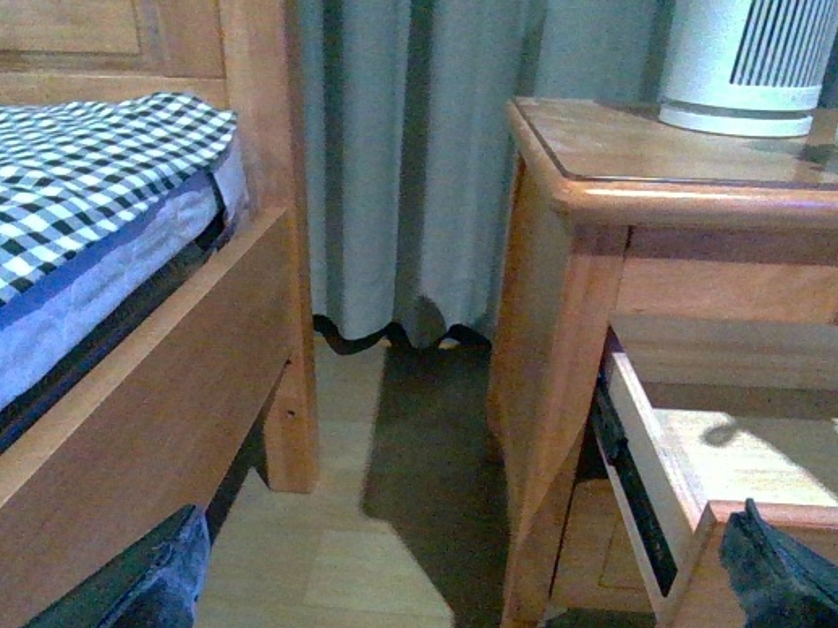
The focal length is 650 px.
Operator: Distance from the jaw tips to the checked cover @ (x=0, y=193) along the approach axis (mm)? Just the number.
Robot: 259
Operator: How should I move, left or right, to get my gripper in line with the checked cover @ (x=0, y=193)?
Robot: left
